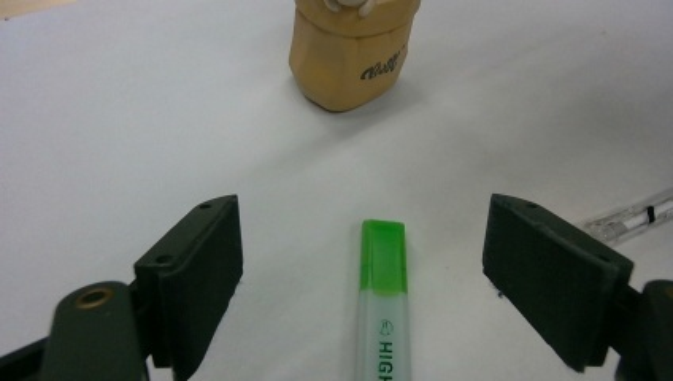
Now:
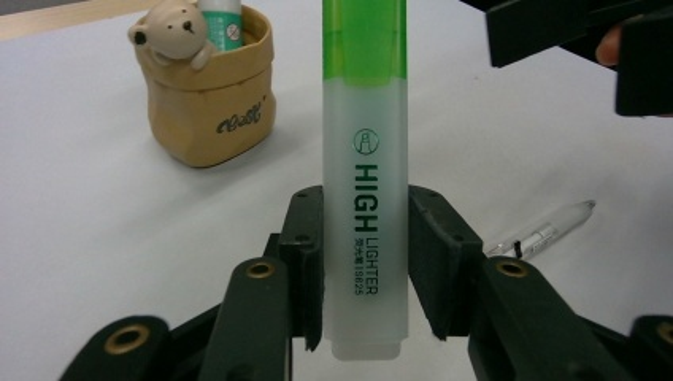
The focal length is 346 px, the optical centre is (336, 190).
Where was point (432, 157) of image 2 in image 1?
[555, 117]
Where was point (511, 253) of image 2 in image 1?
[644, 217]
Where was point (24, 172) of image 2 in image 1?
[188, 106]
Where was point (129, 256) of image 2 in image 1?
[285, 186]
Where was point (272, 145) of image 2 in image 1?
[398, 95]
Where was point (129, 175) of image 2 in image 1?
[273, 115]
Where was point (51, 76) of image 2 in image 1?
[192, 19]
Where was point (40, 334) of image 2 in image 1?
hidden
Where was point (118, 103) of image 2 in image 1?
[253, 47]
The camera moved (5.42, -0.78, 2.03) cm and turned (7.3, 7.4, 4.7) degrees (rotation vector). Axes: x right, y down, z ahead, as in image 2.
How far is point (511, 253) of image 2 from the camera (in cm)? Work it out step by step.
In image 1: (644, 217)
Lens distortion: small
Corrected for the turn = (644, 217) rotated by (-7.3, -7.4, -4.7) degrees = (578, 236)
Parallax in x = 578 - 511 = 67 px
Pixels from centre = 578 - 336 = 242 px
Depth = (focal length * move right - pixels from centre * move ahead) / parallax = (346 * 5.42 - 242 * 2.03) / 67 = (1875.32 - 491.26) / 67 = 1384.06 / 67 = 20.7 cm
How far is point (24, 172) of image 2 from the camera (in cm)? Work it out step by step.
In image 1: (188, 106)
Lens distortion: small
Corrected for the turn = (188, 106) rotated by (-7.3, -7.4, -4.7) degrees = (131, 162)
Parallax in x = 131 - 24 = 107 px
Pixels from centre = 131 - 336 = -205 px
Depth = (focal length * move right - pixels from centre * move ahead) / parallax = (346 * 5.42 - (-205) * 2.03) / 107 = (1875.32 - (-416.15)) / 107 = 2291.47 / 107 = 21.4 cm
